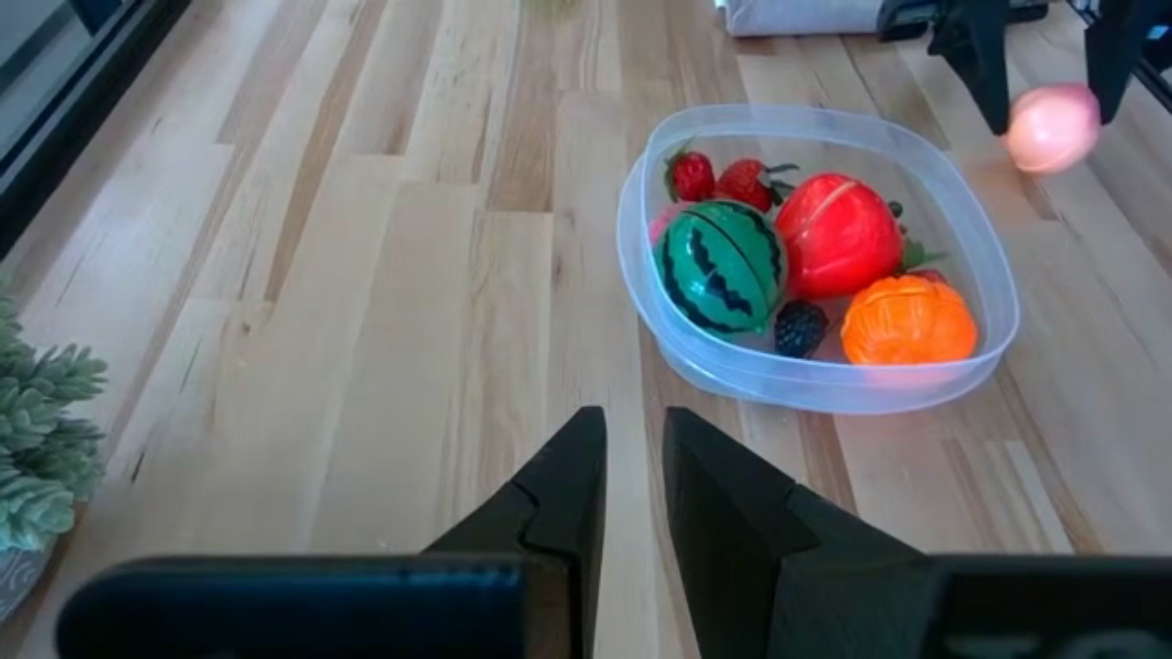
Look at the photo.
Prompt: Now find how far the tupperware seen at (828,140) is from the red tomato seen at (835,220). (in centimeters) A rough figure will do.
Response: Somewhere around 15 cm.

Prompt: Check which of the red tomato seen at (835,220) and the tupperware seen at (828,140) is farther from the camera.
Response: The tupperware is the farther one.

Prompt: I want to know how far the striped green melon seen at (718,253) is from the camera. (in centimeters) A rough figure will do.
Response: It's 23 cm away.

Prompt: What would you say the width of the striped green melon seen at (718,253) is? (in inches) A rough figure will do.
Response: Roughly 2 in.

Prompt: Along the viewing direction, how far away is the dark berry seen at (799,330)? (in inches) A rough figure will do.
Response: Somewhere near 10 in.

